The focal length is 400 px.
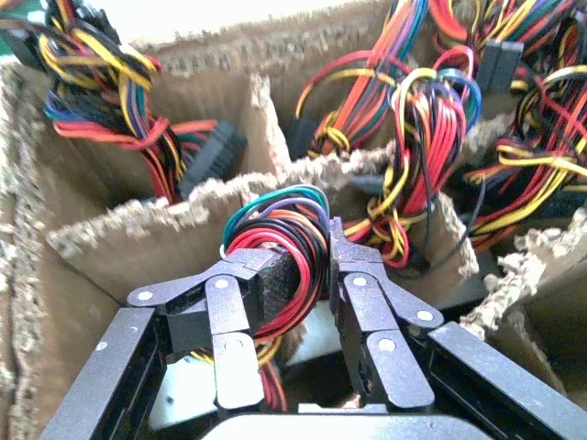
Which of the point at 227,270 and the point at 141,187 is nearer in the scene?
the point at 227,270

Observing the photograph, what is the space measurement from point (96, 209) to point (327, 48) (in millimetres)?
175

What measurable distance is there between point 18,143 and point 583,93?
0.27 m

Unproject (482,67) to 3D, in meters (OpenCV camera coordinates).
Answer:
(0.090, -0.073, 0.190)

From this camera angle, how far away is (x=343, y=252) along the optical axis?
132mm

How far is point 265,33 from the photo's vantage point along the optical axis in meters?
0.23

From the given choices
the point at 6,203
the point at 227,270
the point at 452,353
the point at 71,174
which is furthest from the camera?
the point at 71,174

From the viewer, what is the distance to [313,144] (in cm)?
24.7

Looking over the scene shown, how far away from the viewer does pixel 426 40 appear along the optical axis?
0.25 metres

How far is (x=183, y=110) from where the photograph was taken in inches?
9.78

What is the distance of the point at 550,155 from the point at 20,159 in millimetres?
259

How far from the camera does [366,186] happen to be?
0.19 metres

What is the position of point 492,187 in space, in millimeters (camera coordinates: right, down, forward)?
(120, -20, 242)

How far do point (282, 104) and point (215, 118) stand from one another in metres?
0.04

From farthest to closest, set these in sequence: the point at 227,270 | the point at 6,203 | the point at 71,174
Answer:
1. the point at 71,174
2. the point at 6,203
3. the point at 227,270

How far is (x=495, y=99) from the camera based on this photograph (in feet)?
0.75

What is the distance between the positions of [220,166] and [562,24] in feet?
0.65

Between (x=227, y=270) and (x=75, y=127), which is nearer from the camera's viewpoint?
(x=227, y=270)

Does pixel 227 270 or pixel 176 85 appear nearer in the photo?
pixel 227 270

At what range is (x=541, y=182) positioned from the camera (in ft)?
0.70

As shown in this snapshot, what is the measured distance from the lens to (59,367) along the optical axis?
163 millimetres

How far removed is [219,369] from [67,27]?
0.564 feet

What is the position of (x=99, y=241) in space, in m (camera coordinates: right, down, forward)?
(-0.089, 0.010, 0.182)
